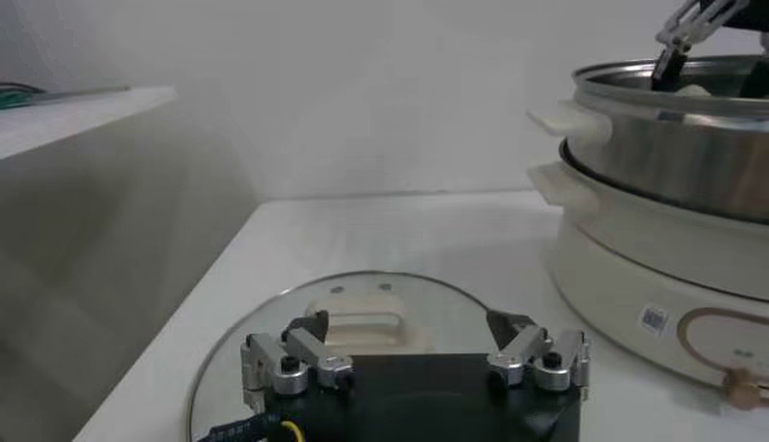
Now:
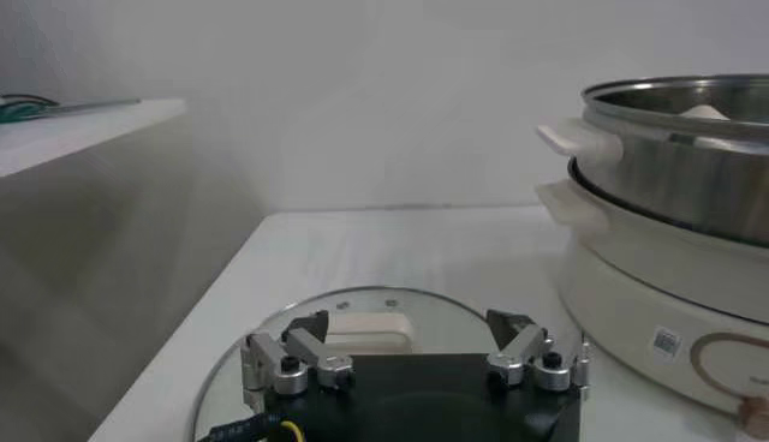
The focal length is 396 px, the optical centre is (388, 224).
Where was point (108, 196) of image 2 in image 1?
[99, 185]
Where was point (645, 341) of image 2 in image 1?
[634, 318]
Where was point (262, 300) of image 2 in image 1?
[257, 286]
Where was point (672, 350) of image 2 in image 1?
[659, 325]
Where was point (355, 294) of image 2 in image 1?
[349, 279]
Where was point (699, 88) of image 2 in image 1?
[688, 69]
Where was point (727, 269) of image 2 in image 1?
[714, 245]
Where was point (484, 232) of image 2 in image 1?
[478, 216]
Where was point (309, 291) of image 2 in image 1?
[304, 276]
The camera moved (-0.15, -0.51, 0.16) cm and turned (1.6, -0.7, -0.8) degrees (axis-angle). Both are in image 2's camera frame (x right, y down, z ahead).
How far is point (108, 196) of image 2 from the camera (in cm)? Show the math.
In image 1: (99, 185)
Lens distortion: small
Corrected for the turn = (99, 185) rotated by (-1.6, 0.7, 0.8) degrees = (108, 192)
Parallax in y = 192 - 196 = -4 px, too small to triangulate
Depth ~ 70.0 cm
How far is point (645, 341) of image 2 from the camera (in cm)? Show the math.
In image 1: (634, 318)
Lens distortion: small
Corrected for the turn = (634, 318) rotated by (-1.6, 0.7, 0.8) degrees = (641, 334)
Parallax in y = 334 - 341 = -7 px, too small to triangulate
Depth ~ 31.5 cm
